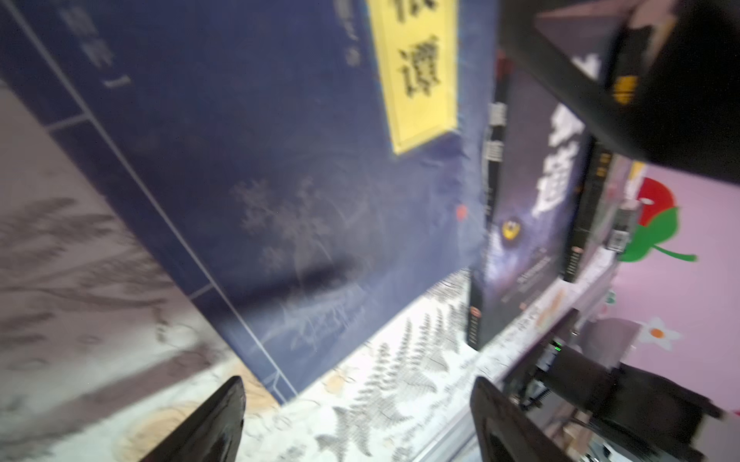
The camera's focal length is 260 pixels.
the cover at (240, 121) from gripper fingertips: 0.091 m
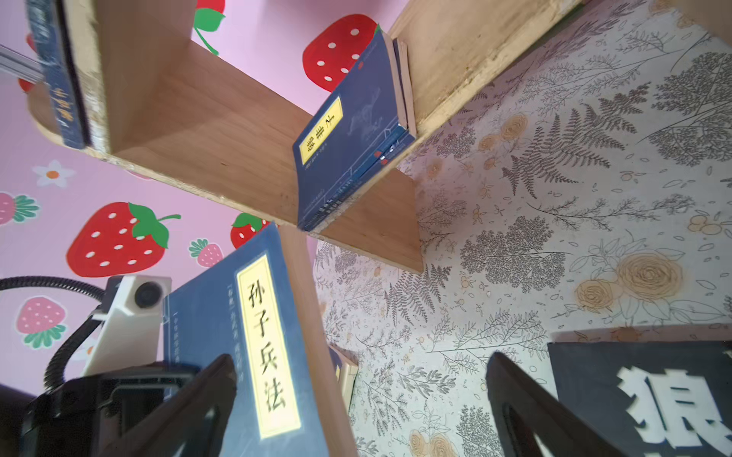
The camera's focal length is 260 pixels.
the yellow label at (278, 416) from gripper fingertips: 0.072 m
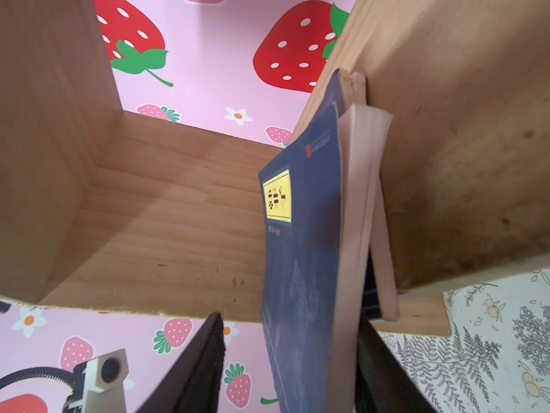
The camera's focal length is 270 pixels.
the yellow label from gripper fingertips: 0.083 m
